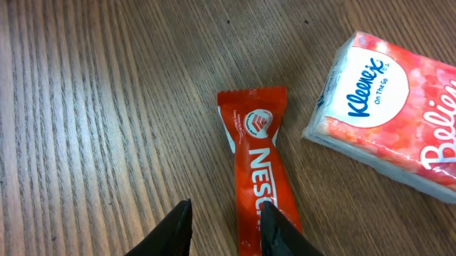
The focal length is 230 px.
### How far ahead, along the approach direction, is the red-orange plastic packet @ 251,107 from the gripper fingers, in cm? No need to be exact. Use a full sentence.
The forward distance from the fingertips along the tool axis to the red-orange plastic packet @ 251,107 is 4 centimetres.

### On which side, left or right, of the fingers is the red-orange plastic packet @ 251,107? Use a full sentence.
Horizontally, the red-orange plastic packet @ 251,107 is offset from the gripper to the right.

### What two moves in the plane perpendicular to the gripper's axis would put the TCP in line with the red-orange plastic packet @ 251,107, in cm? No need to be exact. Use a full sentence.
Aligning the claw with the red-orange plastic packet @ 251,107 in the tool frame takes 1 centimetre to the right and 3 centimetres up.

